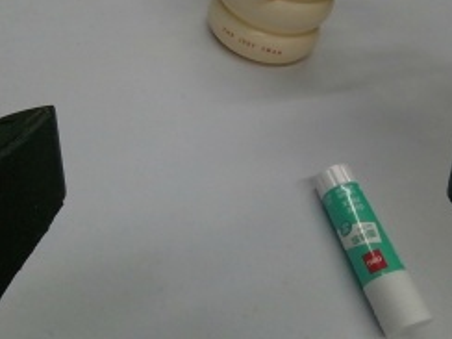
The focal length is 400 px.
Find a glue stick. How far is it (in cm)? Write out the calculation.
Position in the image: (378, 267)
Edge pixels: (351, 258), (388, 240)
Span in pixels = √((388 − 351)² + (258 − 240)²) = 41 px
Real span ≈ 2.2 cm
Depth = focal length × real span / span in pixels = 400 × 2.2 / 41 = 21.5 cm
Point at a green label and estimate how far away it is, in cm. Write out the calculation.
Position in the image: (367, 245)
Edge pixels: (337, 186), (382, 275)
Span in pixels = √((382 − 337)² + (275 − 186)²) = 100 px
Real span ≈ 5.5 cm
Depth = focal length × real span / span in pixels = 400 × 5.5 / 100 = 22.0 cm
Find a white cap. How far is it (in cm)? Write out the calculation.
Position in the image: (401, 308)
Edge pixels: (374, 313), (418, 292)
Span in pixels = √((418 − 374)² + (313 − 292)²) = 49 px
Real span ≈ 2.5 cm
Depth = focal length × real span / span in pixels = 400 × 2.5 / 49 = 20.4 cm
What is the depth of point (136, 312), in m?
0.192
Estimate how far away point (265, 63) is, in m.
0.351
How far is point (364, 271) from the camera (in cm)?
21.8
